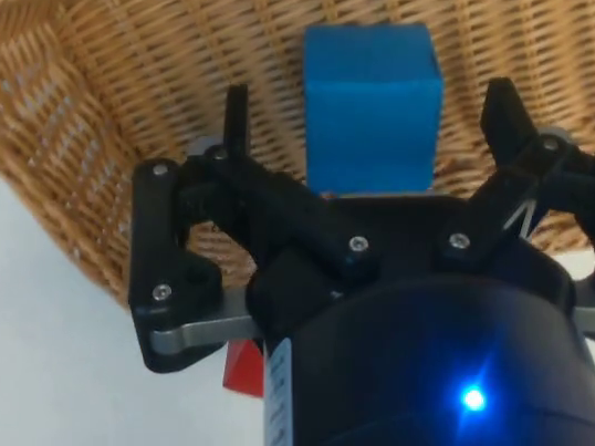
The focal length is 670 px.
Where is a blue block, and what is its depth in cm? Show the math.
Pixel: (374, 83)
Edge pixels: (307, 110), (441, 108)
Apparent size = sqrt((441 - 307)^2 + (110 - 108)^2) = 134 px
Actual size: about 4.6 cm
Depth = focal length * actual size / apparent size = 670 * 4.6 / 134 = 23.0 cm
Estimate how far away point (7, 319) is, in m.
0.434
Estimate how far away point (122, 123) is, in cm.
31.5
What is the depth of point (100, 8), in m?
0.280
